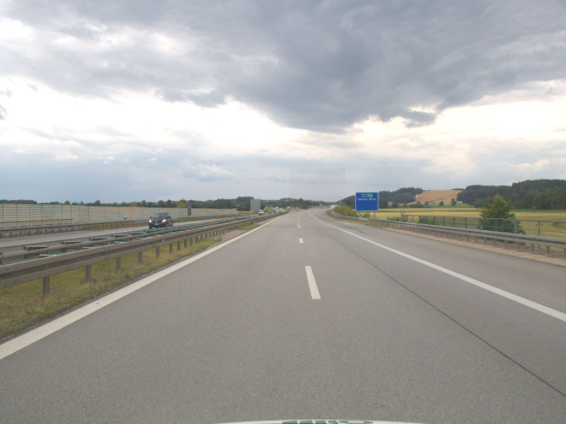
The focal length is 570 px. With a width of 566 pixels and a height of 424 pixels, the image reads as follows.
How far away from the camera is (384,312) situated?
29.0 feet

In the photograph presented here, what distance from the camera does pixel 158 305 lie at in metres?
9.21

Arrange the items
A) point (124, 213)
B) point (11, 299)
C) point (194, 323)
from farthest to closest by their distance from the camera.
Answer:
point (124, 213) → point (11, 299) → point (194, 323)

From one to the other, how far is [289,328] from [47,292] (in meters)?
4.81

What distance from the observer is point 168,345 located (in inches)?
258

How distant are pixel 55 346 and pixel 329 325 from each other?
3469 mm

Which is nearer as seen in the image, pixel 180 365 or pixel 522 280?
pixel 180 365

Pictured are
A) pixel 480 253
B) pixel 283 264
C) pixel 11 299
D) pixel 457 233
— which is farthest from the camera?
pixel 457 233

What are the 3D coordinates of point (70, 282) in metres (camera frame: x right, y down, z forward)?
(-4.27, 1.35, 11.65)

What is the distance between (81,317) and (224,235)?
2496 centimetres

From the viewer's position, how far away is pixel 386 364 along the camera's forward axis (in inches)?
227

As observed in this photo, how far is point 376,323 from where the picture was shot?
7788 millimetres

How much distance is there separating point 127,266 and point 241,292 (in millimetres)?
5537

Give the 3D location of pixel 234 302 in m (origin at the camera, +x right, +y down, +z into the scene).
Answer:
(-0.81, 1.45, 9.60)

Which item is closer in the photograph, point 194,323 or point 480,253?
point 194,323

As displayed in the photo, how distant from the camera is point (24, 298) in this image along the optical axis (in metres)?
9.69

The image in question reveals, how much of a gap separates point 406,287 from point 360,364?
6.34m

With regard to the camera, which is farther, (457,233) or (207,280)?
(457,233)

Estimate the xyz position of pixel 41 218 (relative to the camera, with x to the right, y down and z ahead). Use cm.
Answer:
(-1887, 48, 4519)

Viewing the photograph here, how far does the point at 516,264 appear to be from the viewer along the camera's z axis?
1747 cm

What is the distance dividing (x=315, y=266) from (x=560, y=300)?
7.07 meters

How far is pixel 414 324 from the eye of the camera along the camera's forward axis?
25.6 ft

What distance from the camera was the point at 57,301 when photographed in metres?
9.27
